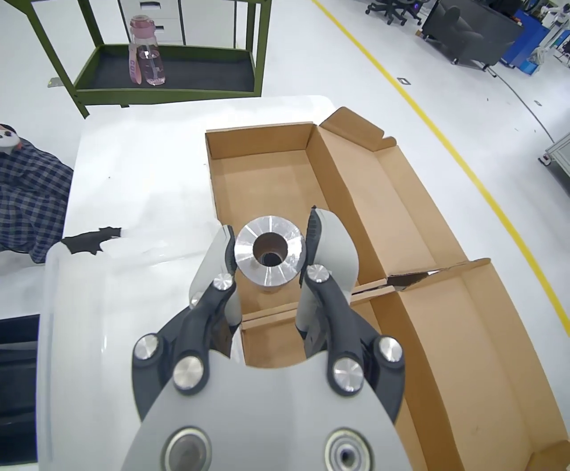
Roughly how far is the surface at (480, 155) from the surface at (97, 8) in the actual scene? No need to be exact. Tell me briefly.
=> Close to 4.0 m.
Depth of the surface at (97, 8) from the viewer? No need to be exact. Tell me briefly.
=> Its depth is about 2.0 m.
For this photo, is the surface at (274, 33) or the surface at (379, 228) closer to the camera? Tell me briefly.
=> The surface at (379, 228) is the nearer one.
Out of the surface at (380, 146) and the surface at (236, 39), which one is the farther away? Tell me briefly.
=> The surface at (236, 39) is the more distant one.
